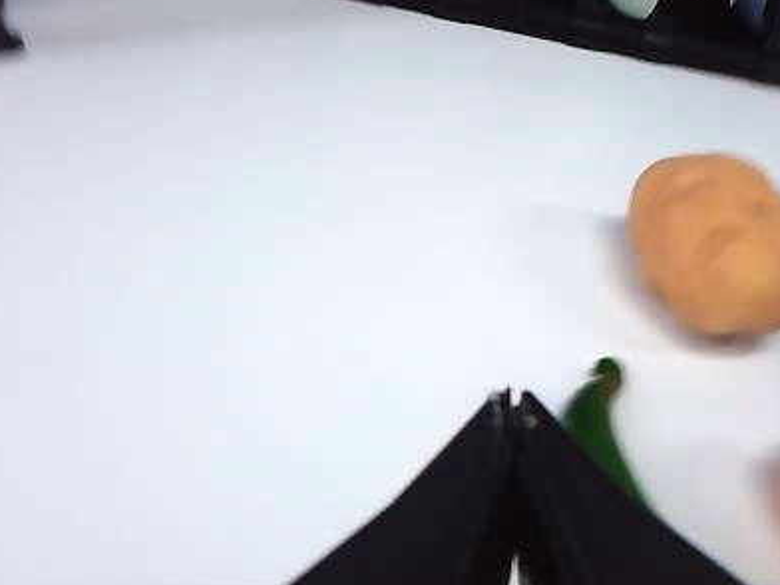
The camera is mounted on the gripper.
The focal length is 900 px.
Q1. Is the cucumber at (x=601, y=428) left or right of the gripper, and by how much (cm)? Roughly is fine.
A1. right by 3 cm

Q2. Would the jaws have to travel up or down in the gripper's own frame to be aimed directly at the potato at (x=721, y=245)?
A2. down

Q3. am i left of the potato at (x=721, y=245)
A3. yes

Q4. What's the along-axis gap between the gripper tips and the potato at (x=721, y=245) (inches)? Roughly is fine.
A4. about 7 in

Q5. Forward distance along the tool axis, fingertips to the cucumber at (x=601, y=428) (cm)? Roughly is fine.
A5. about 13 cm

